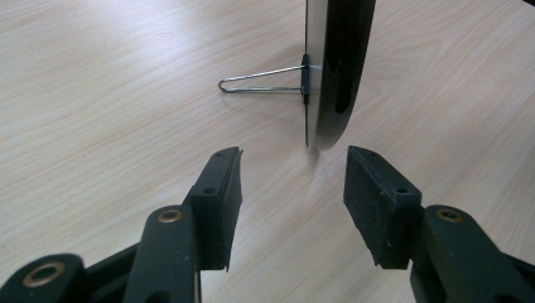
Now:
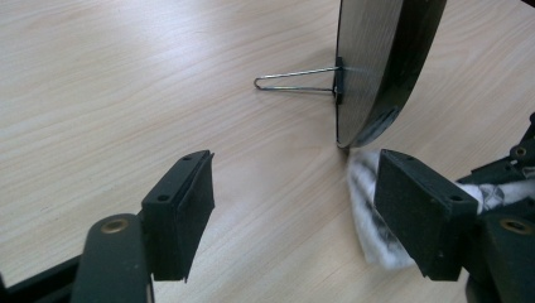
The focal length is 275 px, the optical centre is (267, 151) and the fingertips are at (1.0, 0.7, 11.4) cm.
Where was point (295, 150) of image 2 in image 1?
[263, 155]
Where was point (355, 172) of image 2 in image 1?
[324, 174]
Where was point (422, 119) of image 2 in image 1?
[394, 114]
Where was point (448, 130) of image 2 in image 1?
[421, 125]
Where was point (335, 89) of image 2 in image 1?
[302, 88]
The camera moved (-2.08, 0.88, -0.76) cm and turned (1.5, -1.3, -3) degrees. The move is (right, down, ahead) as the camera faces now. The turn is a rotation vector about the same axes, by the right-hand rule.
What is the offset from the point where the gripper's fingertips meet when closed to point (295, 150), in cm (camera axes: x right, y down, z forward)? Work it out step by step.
Same point in image 1: (263, 155)
Lens distortion: small
Without the rotation = (263, 155) rotated by (-1.5, 1.3, 3) degrees = (269, 162)
Shift in x = 269 − 295 = -26 px
Pixels from centre = 269 − 267 = 2 px
Depth = (focal length × move right − pixels from centre × move ahead) ÷ shift = (275 × (-2.08) − 2 × (-0.76)) ÷ (-26) = (-572 − (-1.52)) ÷ (-26) = -570.48 ÷ (-26) = 21.9 cm
Right of the camera = (x − centre x) × depth ÷ focal length = (295 − 267) × 21.9 ÷ 275 = 2.2 cm
Down from the camera = (y − centre y) × depth ÷ focal length = (150 − 151) × 21.9 ÷ 275 = -0.1 cm
From the fingertips = (right, down, depth) − fingertips = (2.2, -0.1, 21.9) − (1.0, 0.7, 11.4) = (1.2, -0.8, 10.5) cm
Between the fingers? no
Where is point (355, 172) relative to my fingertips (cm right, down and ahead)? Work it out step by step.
Same point in image 1: (324, 174)
Lens distortion: small
Without the rotation = (324, 174) rotated by (-1.5, 1.3, 3) degrees = (329, 185)
Shift in x = 329 − 355 = -26 px
Pixels from centre = 329 − 267 = 62 px
Depth = (focal length × move right − pixels from centre × move ahead) ÷ shift = (275 × (-2.08) − 62 × (-0.76)) ÷ (-26) = (-572 − (-47.12)) ÷ (-26) = -524.88 ÷ (-26) = 20.2 cm
Right of the camera = (x − centre x) × depth ÷ focal length = (355 − 267) × 20.2 ÷ 275 = 6.5 cm
Down from the camera = (y − centre y) × depth ÷ focal length = (172 − 151) × 20.2 ÷ 275 = 1.5 cm
From the fingertips = (right, down, depth) − fingertips = (6.5, 1.5, 20.2) − (1.0, 0.7, 11.4) = (5.5, 0.8, 8.8) cm
Between the fingers? no
